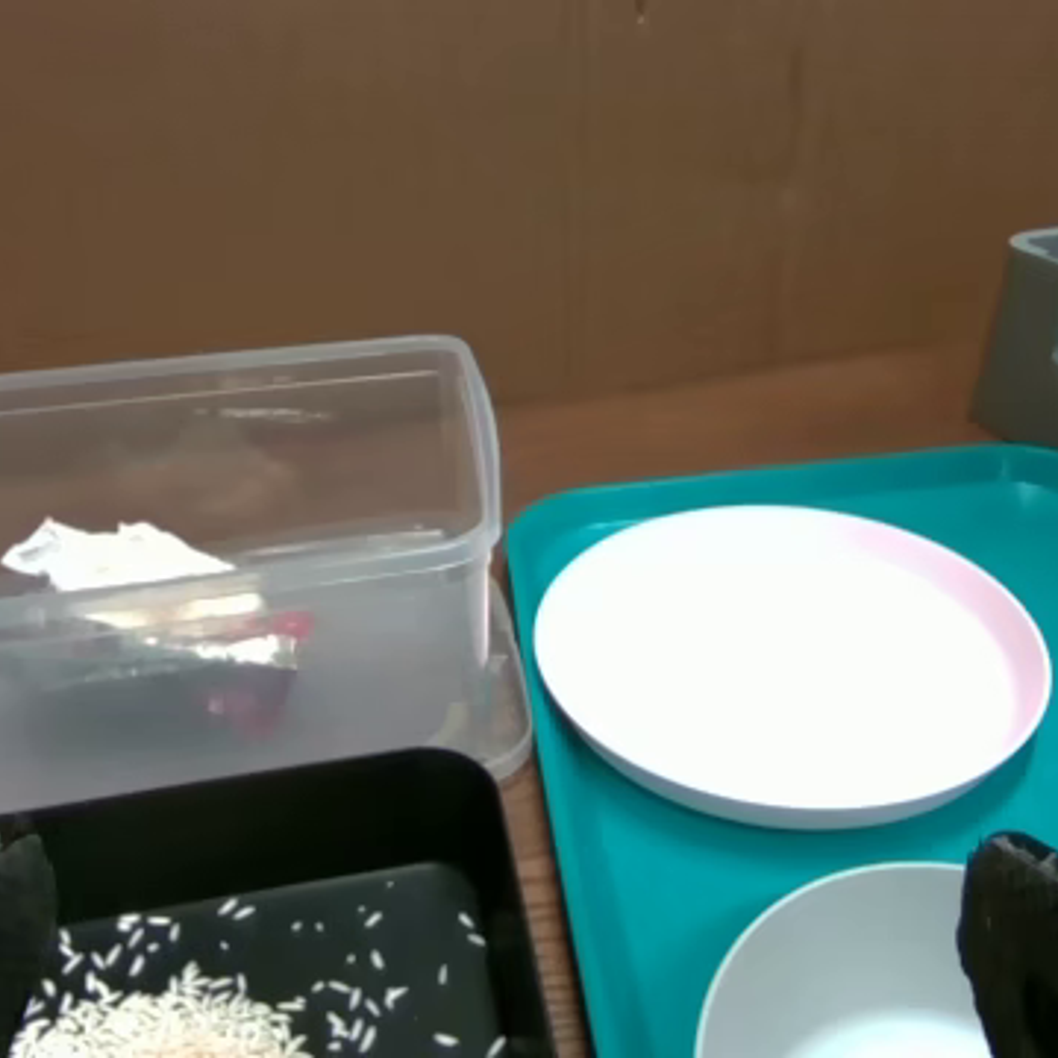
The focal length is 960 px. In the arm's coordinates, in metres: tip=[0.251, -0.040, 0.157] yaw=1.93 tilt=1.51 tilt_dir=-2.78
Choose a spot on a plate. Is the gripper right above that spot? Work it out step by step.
Plate: at (792, 662)
Where the gripper would land: below the image
Gap right in the image ≈ 0.100 m
Gap up in the image ≈ 0.233 m
Image right, in the arm's axes = (cos(yaw), sin(yaw)) = (cos(1.93), sin(1.93)) = (-0.352, 0.936)
Image up, in the arm's axes = (-sin(yaw), cos(yaw)) = (-0.936, -0.352)
Move = gap right * image right + gap up * image up = 0.100 * (-0.352, 0.936) + 0.233 * (-0.936, -0.352) = (-0.253, 0.012) m
Goal = tip + move = (0.251, -0.040) + (-0.253, 0.012) = (-0.002, -0.028) m
Length of the move = sqrt((-0.253)^2 + 0.012^2) = 0.253 m
Lined up (within 0.02 m)? 0.253 >= 0.02, so no
